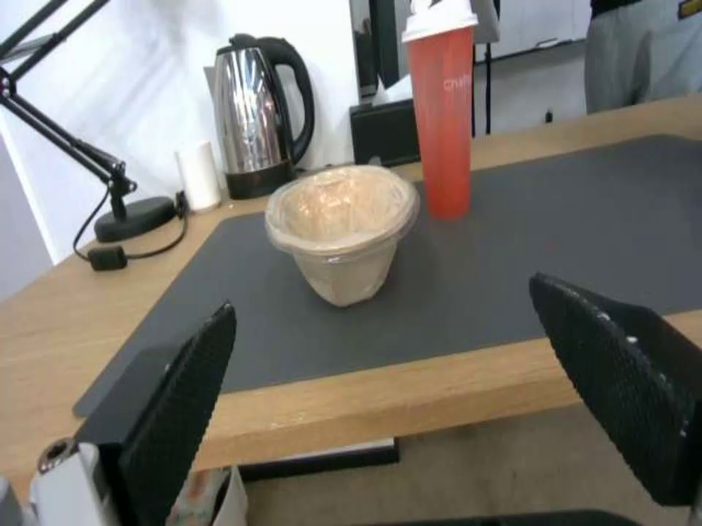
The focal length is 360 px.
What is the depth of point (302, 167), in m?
0.878
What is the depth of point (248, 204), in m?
0.707
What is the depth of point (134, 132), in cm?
85.1
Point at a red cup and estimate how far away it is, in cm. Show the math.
Location: (442, 117)
Edge pixels: (416, 122), (471, 122)
Apparent size = 471 - 416 = 55 px
Physical size: about 6.6 cm
Distance from the camera = focal length * physical size / apparent size = 360 * 6.6 / 55 = 43.2 cm
